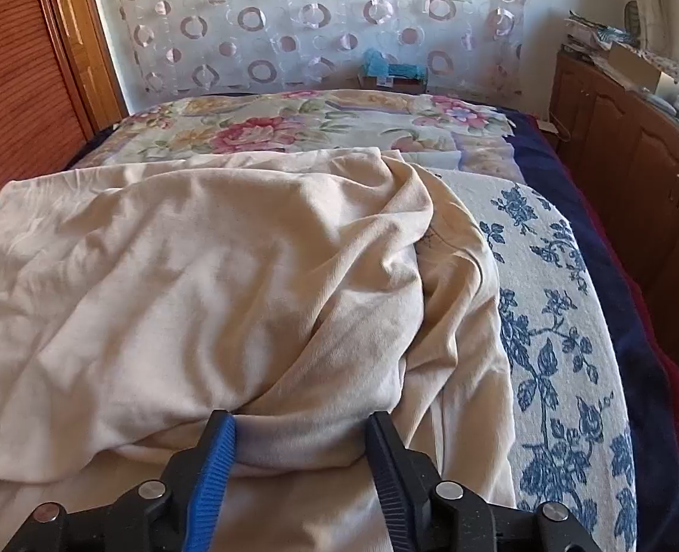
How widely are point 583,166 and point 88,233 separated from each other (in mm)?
1804

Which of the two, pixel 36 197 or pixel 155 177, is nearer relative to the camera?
pixel 155 177

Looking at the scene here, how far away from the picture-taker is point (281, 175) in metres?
0.189

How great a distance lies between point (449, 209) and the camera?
18.3 cm

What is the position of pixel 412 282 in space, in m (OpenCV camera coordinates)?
(0.027, 0.002, 0.139)

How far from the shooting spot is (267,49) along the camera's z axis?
5.313 feet

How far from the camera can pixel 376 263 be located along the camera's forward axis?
0.143 m

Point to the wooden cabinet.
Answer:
(661, 172)

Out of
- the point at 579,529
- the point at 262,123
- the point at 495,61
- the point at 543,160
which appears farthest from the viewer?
the point at 495,61

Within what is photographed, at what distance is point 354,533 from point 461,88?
6.412 feet

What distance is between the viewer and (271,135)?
0.945 meters

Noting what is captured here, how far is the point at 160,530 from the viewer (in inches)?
2.25

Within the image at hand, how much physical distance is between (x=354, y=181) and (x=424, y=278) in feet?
0.243

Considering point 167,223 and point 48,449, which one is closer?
point 48,449

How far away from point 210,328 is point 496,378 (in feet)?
0.368

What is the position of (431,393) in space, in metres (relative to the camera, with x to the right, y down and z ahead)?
(0.034, 0.041, 0.128)

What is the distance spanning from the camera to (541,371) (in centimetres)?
14.2

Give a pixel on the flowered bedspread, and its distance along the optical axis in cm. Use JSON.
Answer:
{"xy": [560, 303], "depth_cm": 16.8}

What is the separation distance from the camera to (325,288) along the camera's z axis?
133 millimetres
